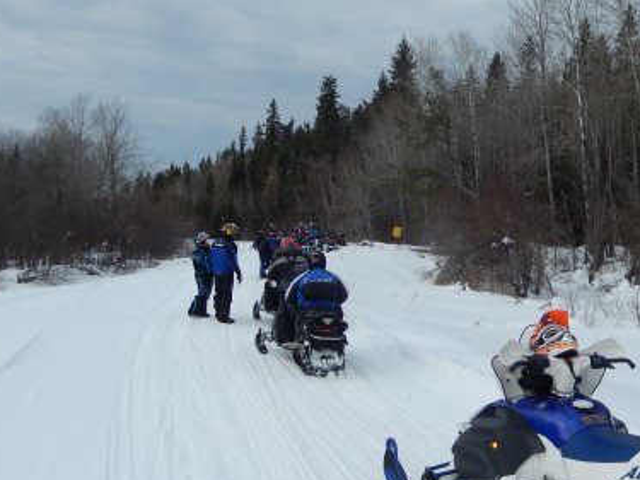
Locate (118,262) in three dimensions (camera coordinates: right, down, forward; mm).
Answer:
(-10337, 1112, 41235)

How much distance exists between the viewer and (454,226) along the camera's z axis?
83.5ft

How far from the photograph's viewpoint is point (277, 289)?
1303 centimetres

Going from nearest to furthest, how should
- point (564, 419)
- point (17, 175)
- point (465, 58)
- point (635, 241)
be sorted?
point (564, 419) < point (635, 241) < point (17, 175) < point (465, 58)

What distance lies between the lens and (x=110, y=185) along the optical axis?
245 feet

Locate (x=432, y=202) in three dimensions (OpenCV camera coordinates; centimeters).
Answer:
(625, -208, 4301)

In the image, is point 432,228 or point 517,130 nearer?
point 432,228

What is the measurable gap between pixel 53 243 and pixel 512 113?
23735 mm

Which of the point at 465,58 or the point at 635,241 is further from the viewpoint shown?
the point at 465,58

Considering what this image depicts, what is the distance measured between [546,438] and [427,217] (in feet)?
117

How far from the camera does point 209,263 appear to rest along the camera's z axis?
1501cm

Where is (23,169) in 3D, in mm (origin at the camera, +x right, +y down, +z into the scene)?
(-13927, -3324, 37706)

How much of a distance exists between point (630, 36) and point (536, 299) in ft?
44.7

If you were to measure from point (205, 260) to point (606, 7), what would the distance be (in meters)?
20.7

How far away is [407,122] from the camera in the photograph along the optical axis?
2134 inches

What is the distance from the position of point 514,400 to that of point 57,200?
1332 inches

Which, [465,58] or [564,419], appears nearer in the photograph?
[564,419]

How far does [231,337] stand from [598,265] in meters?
13.8

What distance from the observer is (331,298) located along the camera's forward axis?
10.8 metres

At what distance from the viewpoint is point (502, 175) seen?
2994 centimetres

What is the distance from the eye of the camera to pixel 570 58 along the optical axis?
29.7 m

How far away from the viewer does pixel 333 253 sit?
119 feet

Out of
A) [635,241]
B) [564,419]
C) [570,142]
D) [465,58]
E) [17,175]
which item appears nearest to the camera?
[564,419]
